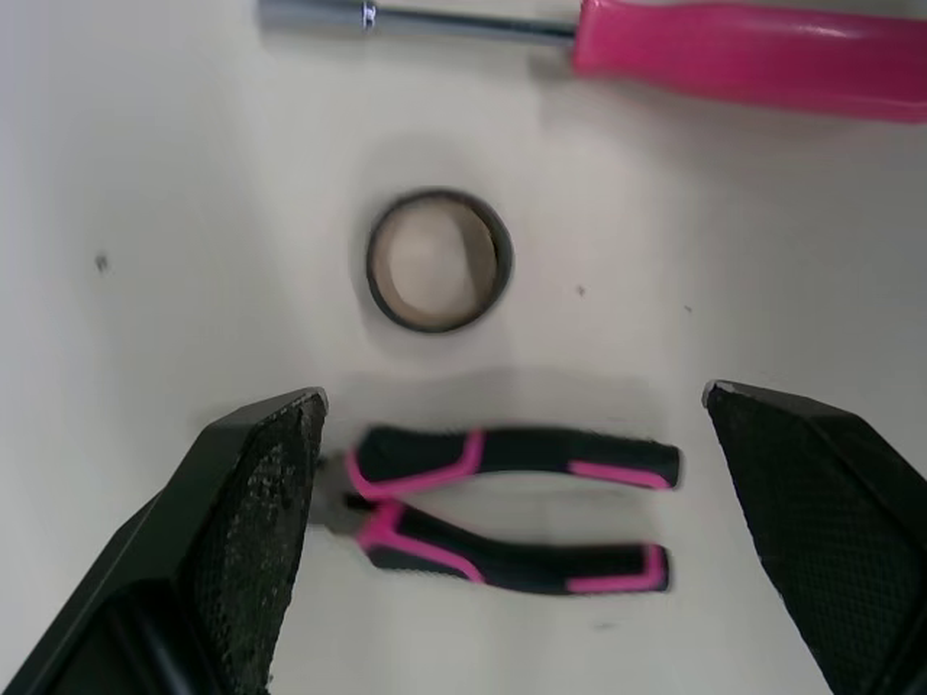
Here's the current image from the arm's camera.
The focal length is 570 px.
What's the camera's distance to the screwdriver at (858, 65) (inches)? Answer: I'd say 4.9 in.
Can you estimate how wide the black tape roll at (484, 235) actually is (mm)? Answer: Somewhere near 38 mm.
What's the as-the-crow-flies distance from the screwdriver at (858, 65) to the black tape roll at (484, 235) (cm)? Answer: About 9.2 cm.
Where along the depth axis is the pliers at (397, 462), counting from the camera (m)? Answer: It's roughly 0.151 m from the lens.
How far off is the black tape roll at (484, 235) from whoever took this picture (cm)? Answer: 15.2 cm.
